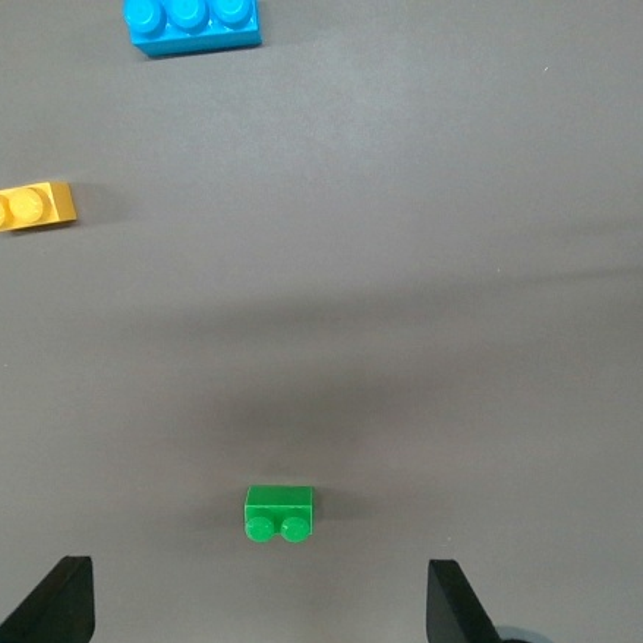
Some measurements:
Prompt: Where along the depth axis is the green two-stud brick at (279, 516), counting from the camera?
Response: Estimated at 51.6 cm.

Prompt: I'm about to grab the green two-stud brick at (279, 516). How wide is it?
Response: 6.4 cm, roughly.

